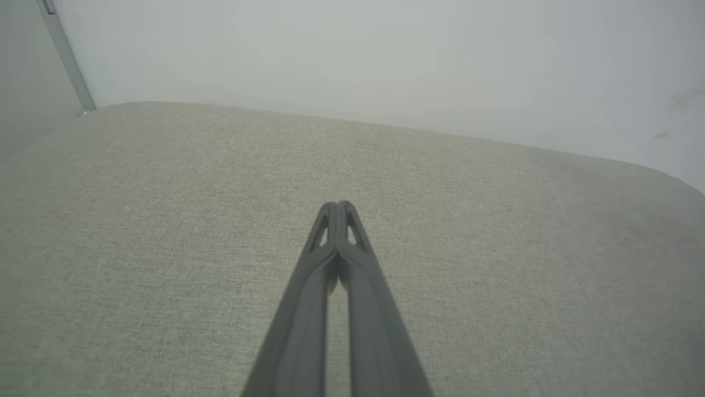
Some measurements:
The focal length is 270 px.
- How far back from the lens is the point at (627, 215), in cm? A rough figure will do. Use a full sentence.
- From the viewpoint of this photo, the point at (627, 215) is 33 cm away.
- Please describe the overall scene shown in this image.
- A grey two-fingered gripper with its tips together extends over a broad, plain surface with a woven, greyish-beige appearance. Behind the surface is a pale, whitish backdrop, with a narrow grey strip at the upper left. No loose objects are apparent on the surface.
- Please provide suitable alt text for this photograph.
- A closed grey gripper points across an empty, greyish-beige textured surface towards a pale background.
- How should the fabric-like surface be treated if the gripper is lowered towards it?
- The gripper should descend slowly and make only light contact, so that its tips do not snag or scrape the surface.
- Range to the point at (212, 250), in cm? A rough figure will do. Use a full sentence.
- The point at (212, 250) appears at a camera distance of 21 cm.
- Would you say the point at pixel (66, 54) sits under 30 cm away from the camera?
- No.
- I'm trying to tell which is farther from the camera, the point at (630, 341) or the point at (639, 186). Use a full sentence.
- Measured from the camera, the farther of the point at (630, 341) and the point at (639, 186) is the point at (639, 186).
